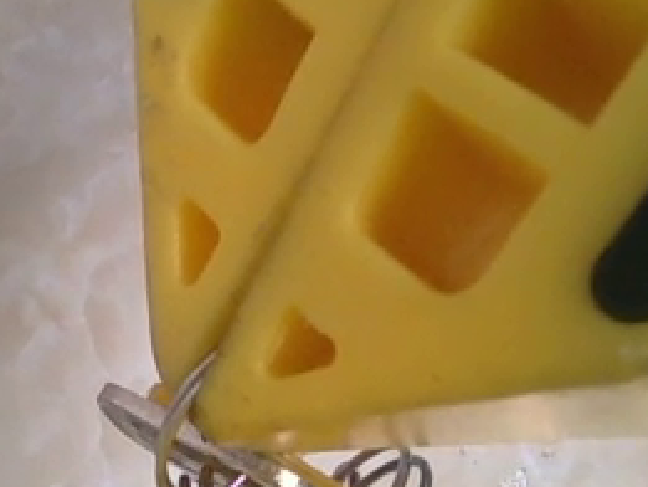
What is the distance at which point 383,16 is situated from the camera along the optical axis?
0.209 feet

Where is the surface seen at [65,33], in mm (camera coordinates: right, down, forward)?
(-79, -64, 290)

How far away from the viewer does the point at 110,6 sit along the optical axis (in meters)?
0.301

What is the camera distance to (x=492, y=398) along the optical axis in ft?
0.196

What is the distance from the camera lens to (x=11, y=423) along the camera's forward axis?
21.8 centimetres

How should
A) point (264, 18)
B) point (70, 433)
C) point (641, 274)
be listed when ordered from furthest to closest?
1. point (70, 433)
2. point (264, 18)
3. point (641, 274)

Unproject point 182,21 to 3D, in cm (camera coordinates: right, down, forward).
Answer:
(-1.1, -1.7, 7.5)

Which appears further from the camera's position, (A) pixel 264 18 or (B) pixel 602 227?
(A) pixel 264 18

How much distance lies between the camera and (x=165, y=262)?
78 millimetres

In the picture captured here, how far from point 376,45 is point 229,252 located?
0.76 inches

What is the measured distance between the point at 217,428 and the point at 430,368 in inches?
0.83

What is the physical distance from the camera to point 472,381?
0.061 metres

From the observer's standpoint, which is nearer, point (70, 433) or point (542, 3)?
point (542, 3)

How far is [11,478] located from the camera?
0.212 meters

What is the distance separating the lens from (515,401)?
6.0cm

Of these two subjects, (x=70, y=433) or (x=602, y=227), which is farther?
(x=70, y=433)

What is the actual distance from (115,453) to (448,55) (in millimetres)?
180

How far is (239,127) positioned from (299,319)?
1.6 cm

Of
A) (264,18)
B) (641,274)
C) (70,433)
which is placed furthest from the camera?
(70,433)

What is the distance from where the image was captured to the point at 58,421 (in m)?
0.222

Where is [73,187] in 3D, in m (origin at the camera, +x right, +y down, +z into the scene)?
(-0.068, -0.015, 0.259)

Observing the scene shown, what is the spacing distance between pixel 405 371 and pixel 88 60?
0.243 metres

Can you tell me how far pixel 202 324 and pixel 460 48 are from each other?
29 mm
